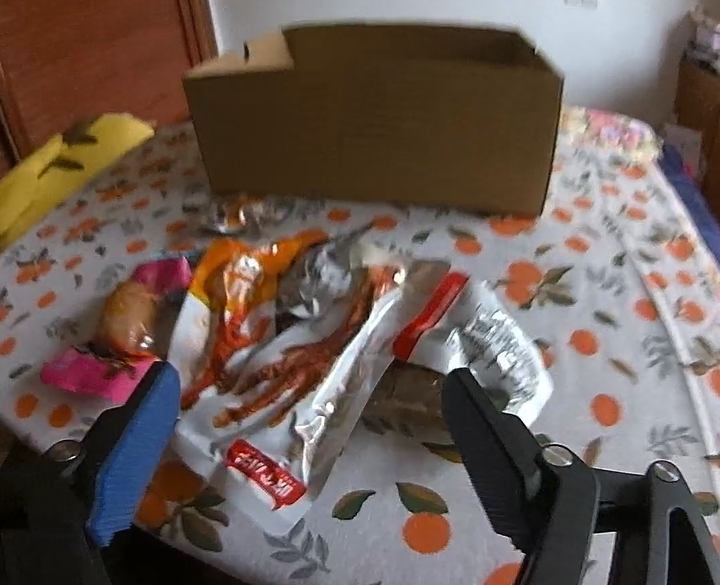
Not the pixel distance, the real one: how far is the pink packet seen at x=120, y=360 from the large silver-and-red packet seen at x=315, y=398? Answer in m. 0.116 m
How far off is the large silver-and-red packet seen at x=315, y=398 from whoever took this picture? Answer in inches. 6.9 in
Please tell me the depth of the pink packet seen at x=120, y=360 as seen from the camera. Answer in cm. 20.2 cm
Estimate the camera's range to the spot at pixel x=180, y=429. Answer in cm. 17.2 cm
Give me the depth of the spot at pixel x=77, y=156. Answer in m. 0.591 m
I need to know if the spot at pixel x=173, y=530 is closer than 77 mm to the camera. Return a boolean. false
